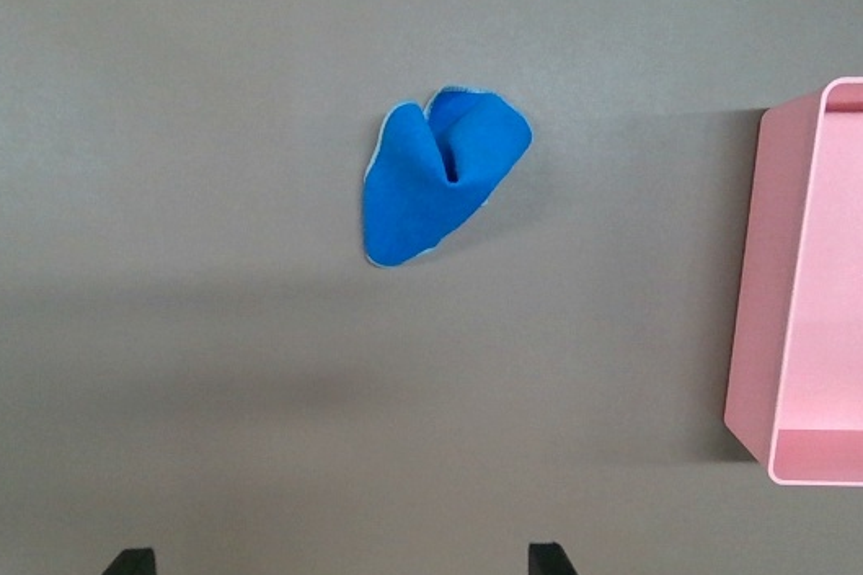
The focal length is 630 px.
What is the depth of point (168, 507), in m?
0.673
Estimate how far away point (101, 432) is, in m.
0.659
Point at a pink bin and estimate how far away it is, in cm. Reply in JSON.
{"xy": [816, 386], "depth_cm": 60.3}
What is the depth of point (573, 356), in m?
0.613
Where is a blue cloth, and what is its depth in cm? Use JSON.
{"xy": [439, 162], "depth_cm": 49.4}
